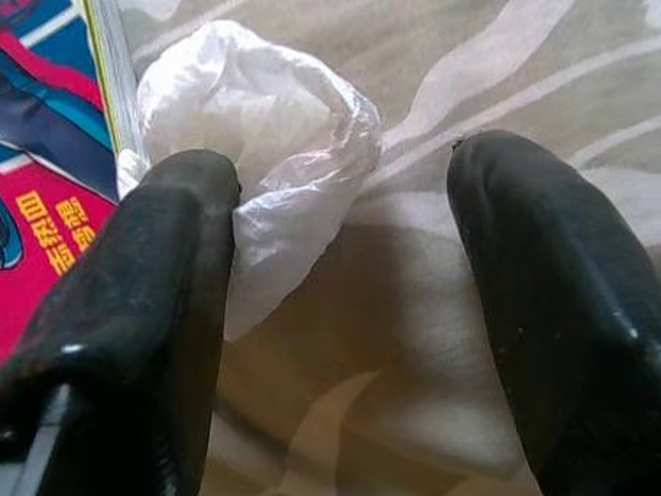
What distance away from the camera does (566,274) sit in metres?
0.062

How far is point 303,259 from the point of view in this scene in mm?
104

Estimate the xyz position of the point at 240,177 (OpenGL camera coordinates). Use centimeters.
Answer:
(-1.7, 1.3, -10.8)

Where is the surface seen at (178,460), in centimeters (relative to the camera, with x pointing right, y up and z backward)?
(-1.7, -2.3, -6.4)

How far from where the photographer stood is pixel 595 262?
61mm

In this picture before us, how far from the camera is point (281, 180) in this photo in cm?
10.2

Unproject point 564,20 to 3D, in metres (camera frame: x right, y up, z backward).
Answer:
(0.045, 0.044, -0.110)

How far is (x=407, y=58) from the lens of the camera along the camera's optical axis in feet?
0.374

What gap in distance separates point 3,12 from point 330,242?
8.7cm

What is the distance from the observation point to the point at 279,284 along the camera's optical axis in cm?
10.5

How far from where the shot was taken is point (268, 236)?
9.8cm

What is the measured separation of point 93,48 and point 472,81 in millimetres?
79

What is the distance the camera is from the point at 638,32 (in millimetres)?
109

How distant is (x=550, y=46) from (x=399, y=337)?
0.062 m

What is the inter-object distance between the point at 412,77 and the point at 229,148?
0.127 feet

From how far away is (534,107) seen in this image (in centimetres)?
10.9

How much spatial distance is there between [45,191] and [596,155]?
4.22 inches

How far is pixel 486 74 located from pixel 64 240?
3.48 inches
